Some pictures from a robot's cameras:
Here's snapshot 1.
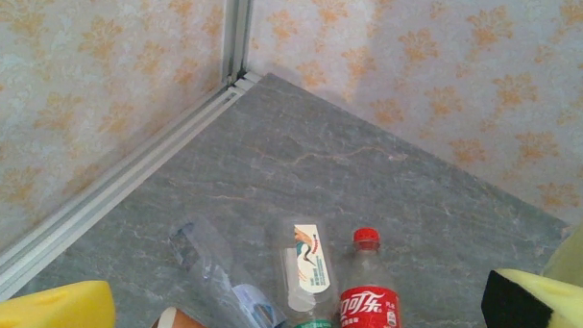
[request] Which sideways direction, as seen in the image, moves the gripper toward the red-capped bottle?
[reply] right
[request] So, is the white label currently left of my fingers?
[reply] no
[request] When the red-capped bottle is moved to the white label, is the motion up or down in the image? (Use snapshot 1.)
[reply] up
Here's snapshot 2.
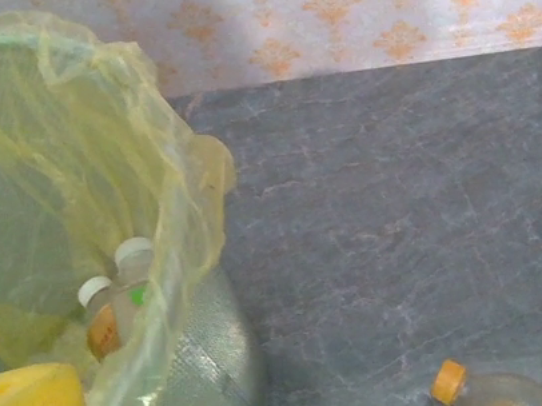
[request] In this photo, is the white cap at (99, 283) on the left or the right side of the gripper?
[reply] left
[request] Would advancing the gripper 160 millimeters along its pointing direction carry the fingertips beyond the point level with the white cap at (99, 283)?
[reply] no
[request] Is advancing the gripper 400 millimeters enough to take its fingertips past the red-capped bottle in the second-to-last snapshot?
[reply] yes
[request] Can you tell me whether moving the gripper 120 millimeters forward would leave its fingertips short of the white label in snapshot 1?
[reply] yes
